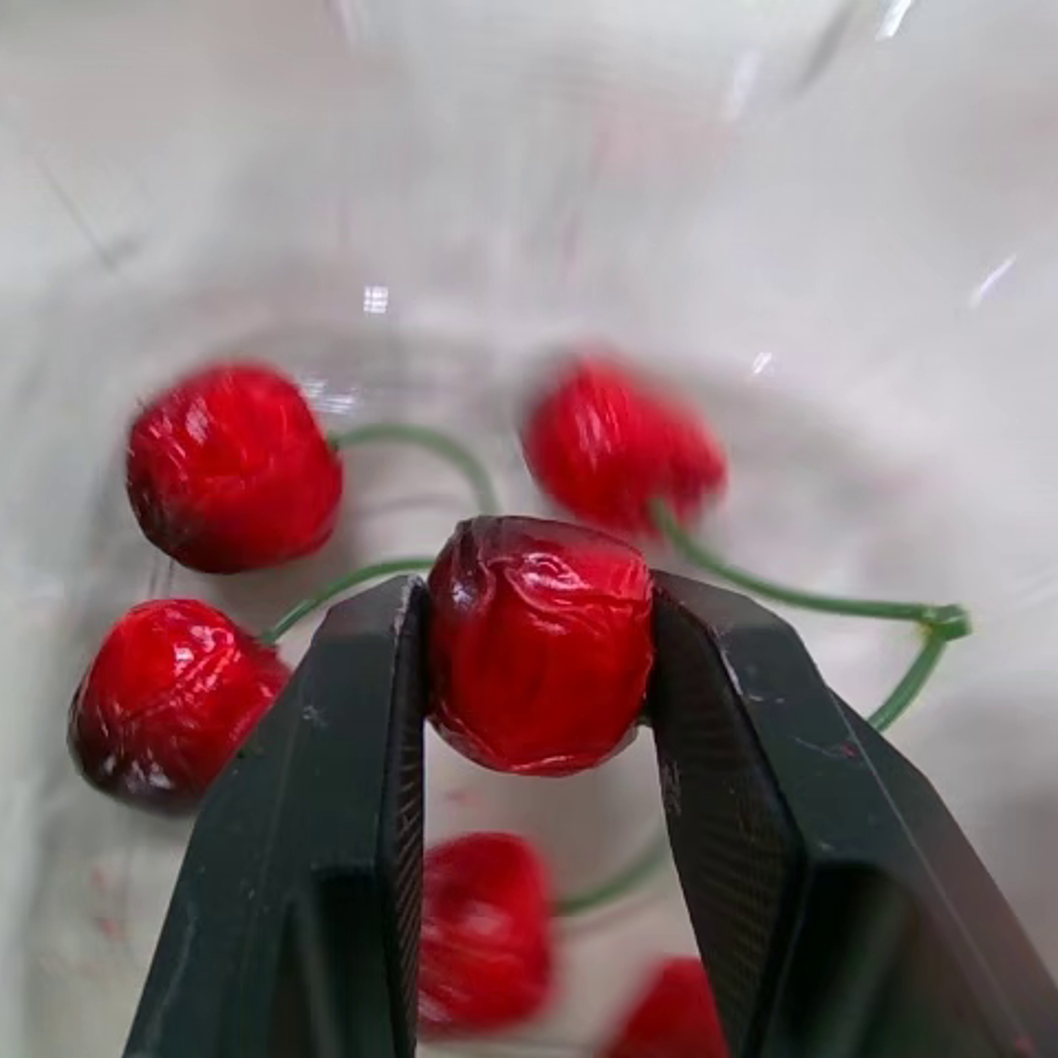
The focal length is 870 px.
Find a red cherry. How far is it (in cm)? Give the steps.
Pixel: (179, 684)
Opposite edges: (104, 789), (227, 617)
Apparent size = sqrt((227 - 104)**2 + (789 - 617)**2) = 211 px
Real size ~ 2.9 cm
Distance = focal length * real size / apparent size = 870 * 2.9 / 211 = 12.0 cm
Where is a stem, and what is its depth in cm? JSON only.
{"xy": [444, 446], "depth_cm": 14.0}
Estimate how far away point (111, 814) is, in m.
0.129
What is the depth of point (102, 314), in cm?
14.3
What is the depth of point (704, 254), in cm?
14.3
